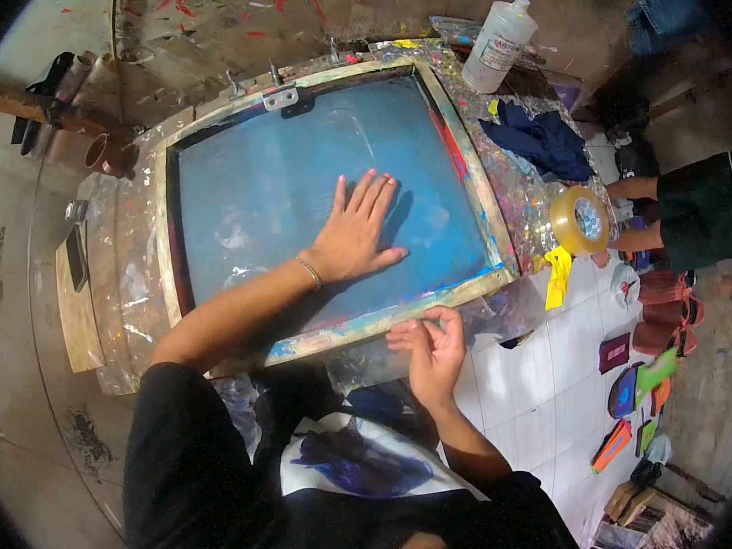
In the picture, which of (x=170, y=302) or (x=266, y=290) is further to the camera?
(x=170, y=302)

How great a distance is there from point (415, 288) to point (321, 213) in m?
0.183

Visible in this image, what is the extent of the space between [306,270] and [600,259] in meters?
1.522

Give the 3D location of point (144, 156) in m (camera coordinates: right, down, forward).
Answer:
(-0.489, -0.260, 0.434)

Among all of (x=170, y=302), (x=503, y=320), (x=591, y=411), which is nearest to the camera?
(x=170, y=302)

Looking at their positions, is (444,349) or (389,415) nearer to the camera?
(444,349)

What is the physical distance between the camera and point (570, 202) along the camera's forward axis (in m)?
0.374

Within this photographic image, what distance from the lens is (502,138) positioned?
0.440 m

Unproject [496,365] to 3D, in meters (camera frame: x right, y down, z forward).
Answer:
(0.568, 0.397, 1.080)

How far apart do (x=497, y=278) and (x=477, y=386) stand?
2.886 feet

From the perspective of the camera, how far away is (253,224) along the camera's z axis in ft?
1.374

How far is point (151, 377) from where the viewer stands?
0.222 metres

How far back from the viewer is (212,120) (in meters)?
0.403

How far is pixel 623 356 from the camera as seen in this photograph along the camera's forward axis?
3.598 ft

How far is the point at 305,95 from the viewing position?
0.422m

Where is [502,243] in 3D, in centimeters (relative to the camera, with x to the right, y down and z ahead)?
(20.6, -4.7, 38.7)

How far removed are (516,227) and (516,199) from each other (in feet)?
0.176

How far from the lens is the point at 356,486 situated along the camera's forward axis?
21.1 cm

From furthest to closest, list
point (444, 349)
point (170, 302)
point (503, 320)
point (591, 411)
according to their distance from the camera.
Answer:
point (591, 411) → point (503, 320) → point (170, 302) → point (444, 349)

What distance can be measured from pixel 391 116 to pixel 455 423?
1.609ft

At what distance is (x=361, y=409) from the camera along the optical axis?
16.52 inches

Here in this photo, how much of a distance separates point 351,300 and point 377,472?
0.241 metres

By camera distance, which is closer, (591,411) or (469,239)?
(469,239)
